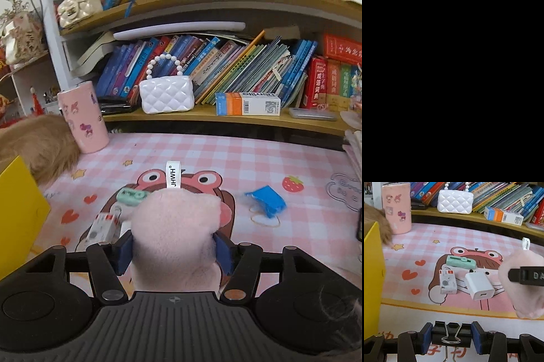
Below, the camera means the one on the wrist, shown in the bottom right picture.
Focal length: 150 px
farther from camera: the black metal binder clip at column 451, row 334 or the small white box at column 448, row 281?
small white box
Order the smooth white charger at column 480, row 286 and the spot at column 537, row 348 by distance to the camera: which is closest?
spot at column 537, row 348
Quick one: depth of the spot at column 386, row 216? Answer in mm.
422
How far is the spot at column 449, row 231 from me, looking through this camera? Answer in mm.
498
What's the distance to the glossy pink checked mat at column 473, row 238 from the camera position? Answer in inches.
18.8
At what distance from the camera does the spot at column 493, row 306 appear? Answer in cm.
27.2
